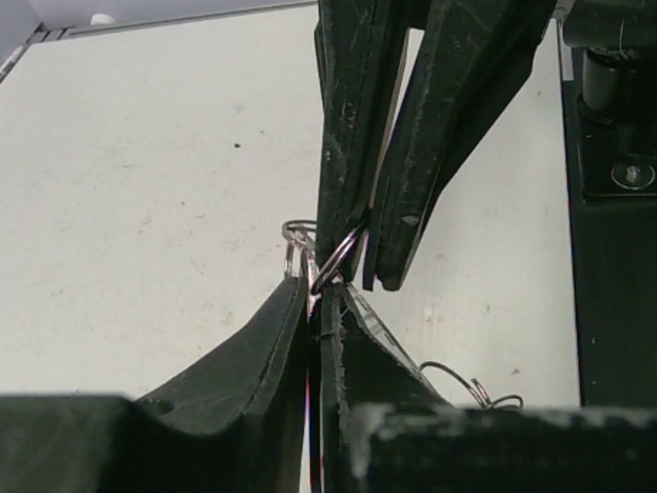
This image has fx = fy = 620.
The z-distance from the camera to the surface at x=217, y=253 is 0.528m.
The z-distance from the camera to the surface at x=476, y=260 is 0.457m.
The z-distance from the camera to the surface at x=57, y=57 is 0.828m.
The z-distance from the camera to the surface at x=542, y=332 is 0.409m.
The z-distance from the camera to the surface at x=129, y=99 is 0.714m.
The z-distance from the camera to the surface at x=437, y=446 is 0.032m.
